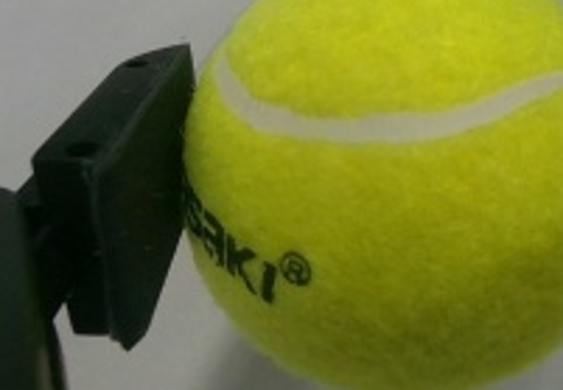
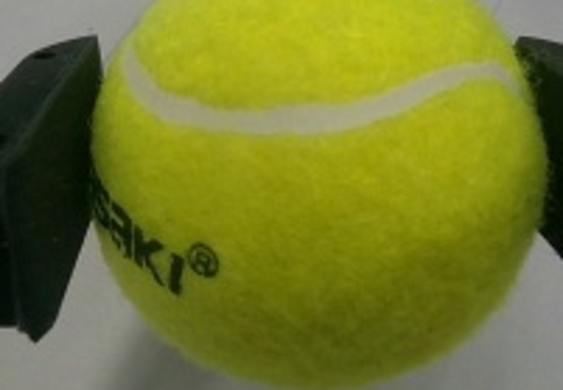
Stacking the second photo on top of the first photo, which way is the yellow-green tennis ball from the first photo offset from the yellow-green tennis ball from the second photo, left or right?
Right.
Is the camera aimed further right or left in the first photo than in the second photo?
Left.
